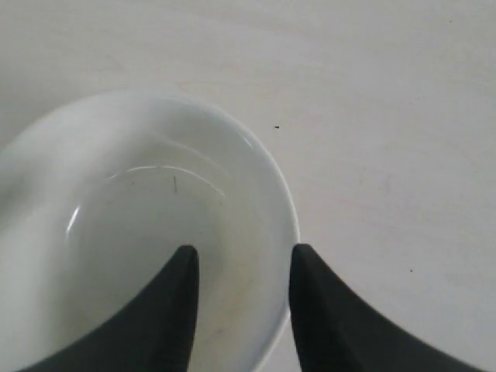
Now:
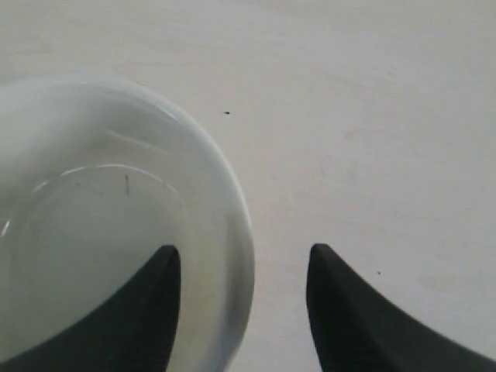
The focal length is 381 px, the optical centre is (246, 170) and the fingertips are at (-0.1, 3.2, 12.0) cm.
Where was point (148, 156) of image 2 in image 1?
[198, 160]
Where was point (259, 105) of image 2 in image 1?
[305, 121]
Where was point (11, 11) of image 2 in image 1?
[87, 34]
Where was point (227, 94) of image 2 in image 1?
[277, 110]
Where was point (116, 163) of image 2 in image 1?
[168, 165]
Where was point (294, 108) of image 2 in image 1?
[336, 125]
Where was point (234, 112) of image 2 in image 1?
[283, 126]
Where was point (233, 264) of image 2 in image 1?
[275, 256]
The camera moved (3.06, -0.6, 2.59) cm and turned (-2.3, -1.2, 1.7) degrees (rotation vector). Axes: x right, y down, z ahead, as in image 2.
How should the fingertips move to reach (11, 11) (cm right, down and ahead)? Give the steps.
Same point in image 1: (87, 34)
Lens distortion: small
With the camera's turn undone = (87, 34) rotated by (2.3, 1.2, -1.7) degrees = (90, 22)
Disparity in x = 90 - 11 = 79 px
Pixels from centre = 90 - 246 = -156 px
Depth = (focal length * move right - pixels from centre * move ahead) / disparity = (381 * 3.06 - (-156) * 2.59) / 79 = (1165.86 - (-404.04)) / 79 = 1569.9 / 79 = 19.9 cm
Right of the camera = (x - centre x) * depth / focal length = (11 - 246) * 19.9 / 381 = -12.3 cm
Down from the camera = (y - centre y) * depth / focal length = (11 - 170) * 19.9 / 381 = -8.3 cm
Offset = (right, down, depth) - fingertips = (-12.3, -8.3, 19.9) - (-0.1, 3.2, 12.0) = (-12.2, -11.5, 7.9) cm
Between the fingers? no
